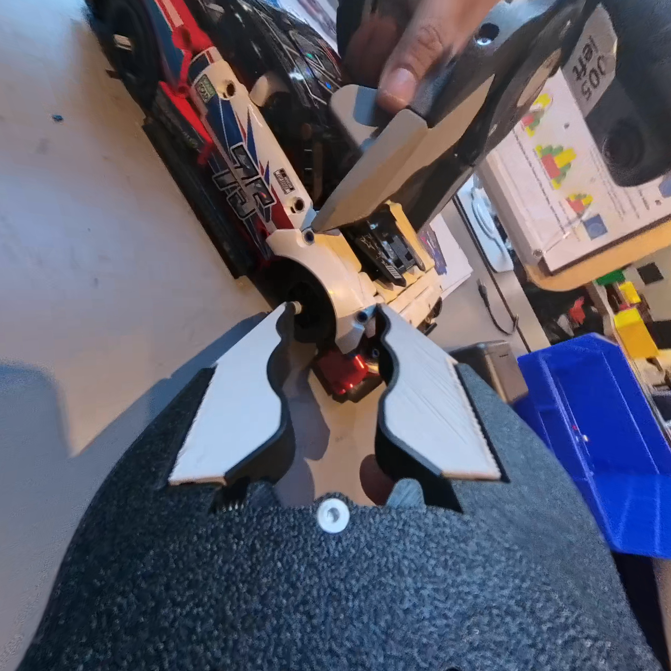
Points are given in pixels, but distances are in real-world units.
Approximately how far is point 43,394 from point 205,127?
14.4cm

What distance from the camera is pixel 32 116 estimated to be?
0.404 ft

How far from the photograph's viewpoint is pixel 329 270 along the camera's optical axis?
141mm

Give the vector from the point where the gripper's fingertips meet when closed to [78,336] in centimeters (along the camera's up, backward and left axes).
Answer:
(-1.4, 4.4, 9.9)

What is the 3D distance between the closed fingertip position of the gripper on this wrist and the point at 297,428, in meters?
0.069

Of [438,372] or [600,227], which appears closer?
[438,372]

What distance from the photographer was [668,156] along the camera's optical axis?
125mm

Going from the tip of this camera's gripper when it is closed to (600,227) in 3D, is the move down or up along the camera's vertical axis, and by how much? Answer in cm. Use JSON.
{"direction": "up", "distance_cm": 14.6}

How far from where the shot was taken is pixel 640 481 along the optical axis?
41.7 centimetres

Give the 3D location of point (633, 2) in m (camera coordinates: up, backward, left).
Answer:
(0.142, -0.120, -0.127)

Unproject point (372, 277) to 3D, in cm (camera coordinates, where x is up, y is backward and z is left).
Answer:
(3.4, -16.4, -2.2)

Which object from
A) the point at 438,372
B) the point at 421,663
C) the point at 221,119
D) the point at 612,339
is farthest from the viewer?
the point at 612,339

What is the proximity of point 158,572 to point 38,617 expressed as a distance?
0.082m

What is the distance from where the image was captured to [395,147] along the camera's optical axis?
12.2 centimetres

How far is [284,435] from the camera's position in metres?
0.071

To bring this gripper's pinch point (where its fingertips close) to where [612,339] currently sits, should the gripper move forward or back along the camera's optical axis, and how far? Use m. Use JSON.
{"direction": "forward", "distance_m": 1.180}

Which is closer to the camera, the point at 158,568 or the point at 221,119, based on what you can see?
the point at 158,568

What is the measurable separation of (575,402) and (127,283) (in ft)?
2.218

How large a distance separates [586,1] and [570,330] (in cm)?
400.3

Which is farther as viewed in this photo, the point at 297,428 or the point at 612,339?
the point at 612,339

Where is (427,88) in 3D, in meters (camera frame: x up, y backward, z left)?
(0.108, -0.123, -0.040)

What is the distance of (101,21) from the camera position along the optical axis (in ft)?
0.497

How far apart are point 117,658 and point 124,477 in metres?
0.032

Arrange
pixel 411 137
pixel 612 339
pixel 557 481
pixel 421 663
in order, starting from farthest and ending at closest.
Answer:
pixel 612 339
pixel 411 137
pixel 557 481
pixel 421 663

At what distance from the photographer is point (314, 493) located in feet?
0.489

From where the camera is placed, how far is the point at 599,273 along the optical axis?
0.428 metres

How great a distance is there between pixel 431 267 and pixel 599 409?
0.511 m
